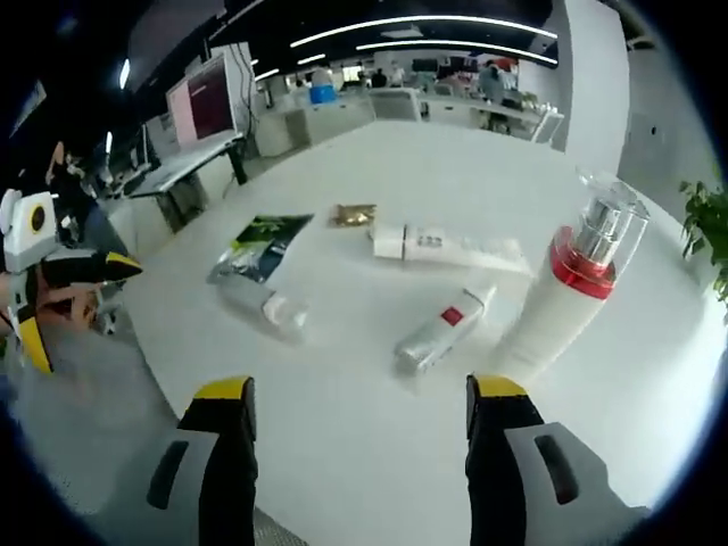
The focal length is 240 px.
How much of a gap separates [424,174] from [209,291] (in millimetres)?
441

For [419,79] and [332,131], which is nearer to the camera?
[332,131]

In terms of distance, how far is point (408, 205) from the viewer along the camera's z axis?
36.7cm

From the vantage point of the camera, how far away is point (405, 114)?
159.5 cm

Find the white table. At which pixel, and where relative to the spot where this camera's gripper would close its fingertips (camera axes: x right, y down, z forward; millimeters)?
(375, 478), offset (0, 89, -3)

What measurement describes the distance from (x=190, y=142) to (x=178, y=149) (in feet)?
0.317

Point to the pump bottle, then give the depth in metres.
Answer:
(567, 295), 0.081 metres

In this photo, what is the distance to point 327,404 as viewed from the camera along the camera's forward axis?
6.73 inches

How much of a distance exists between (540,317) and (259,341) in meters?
0.233

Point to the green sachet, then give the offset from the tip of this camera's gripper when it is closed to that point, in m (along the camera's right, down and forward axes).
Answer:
[259, 247], offset (-0.157, -0.094, 0.199)

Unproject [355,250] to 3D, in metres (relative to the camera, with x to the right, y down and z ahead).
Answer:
(-0.006, -0.029, 0.301)

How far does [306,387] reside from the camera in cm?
18.3

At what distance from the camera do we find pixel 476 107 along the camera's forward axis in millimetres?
1662

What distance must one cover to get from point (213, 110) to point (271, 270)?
52.7cm

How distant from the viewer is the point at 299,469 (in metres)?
0.132

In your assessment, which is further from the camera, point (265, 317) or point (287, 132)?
point (287, 132)

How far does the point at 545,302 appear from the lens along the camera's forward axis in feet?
0.312

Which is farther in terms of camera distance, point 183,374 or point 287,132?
point 287,132

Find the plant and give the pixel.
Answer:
(710, 233)

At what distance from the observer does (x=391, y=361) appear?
0.632 ft

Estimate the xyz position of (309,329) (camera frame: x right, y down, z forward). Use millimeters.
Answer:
(-49, 54, 225)

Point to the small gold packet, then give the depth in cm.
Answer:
[354, 214], 36.1 cm
